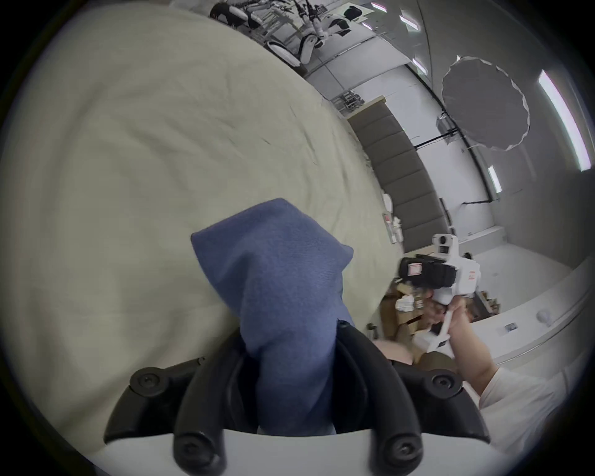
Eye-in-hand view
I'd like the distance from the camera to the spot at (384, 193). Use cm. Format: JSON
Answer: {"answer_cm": 105.9}
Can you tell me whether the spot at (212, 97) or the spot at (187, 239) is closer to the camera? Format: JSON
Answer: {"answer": "spot at (187, 239)"}
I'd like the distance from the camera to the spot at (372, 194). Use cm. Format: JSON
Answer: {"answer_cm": 79.4}
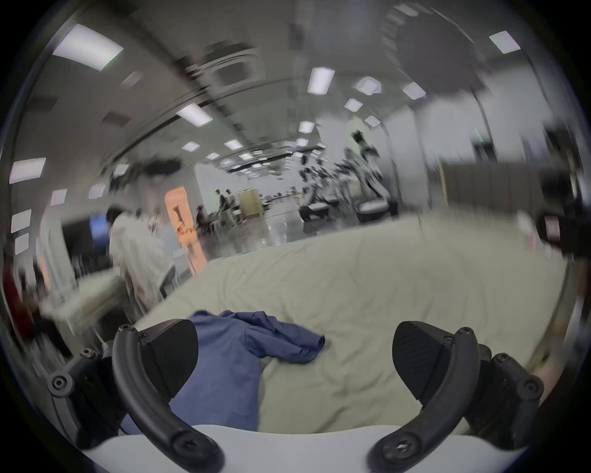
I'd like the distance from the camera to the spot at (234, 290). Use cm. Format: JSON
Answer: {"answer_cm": 63.6}
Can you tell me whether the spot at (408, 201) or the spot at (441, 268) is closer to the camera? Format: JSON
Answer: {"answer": "spot at (441, 268)"}
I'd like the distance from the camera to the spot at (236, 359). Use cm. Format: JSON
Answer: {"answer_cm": 29.8}
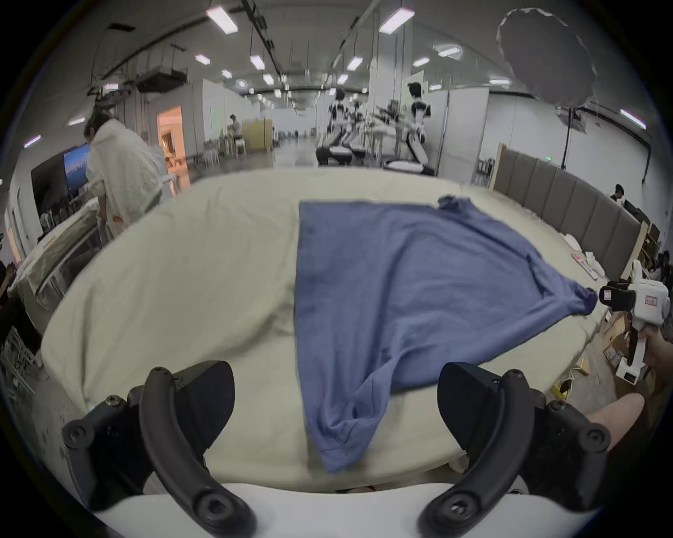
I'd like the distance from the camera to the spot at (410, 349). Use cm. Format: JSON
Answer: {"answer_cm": 17.8}
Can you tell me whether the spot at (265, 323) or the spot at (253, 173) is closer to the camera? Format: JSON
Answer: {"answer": "spot at (265, 323)"}
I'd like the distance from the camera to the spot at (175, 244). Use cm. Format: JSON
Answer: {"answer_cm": 33.0}
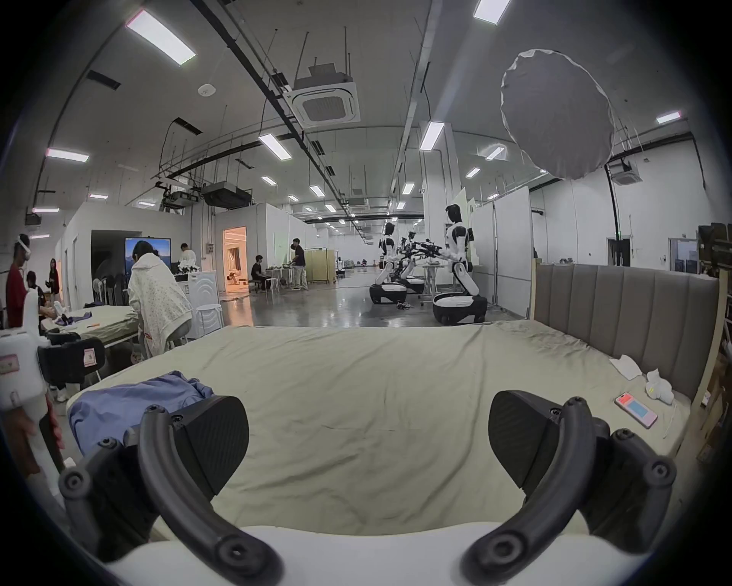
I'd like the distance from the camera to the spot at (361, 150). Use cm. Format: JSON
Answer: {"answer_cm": 692.7}
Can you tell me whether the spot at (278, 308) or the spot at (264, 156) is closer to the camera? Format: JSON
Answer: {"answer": "spot at (278, 308)"}
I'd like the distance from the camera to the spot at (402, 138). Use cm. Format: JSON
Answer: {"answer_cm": 500.8}
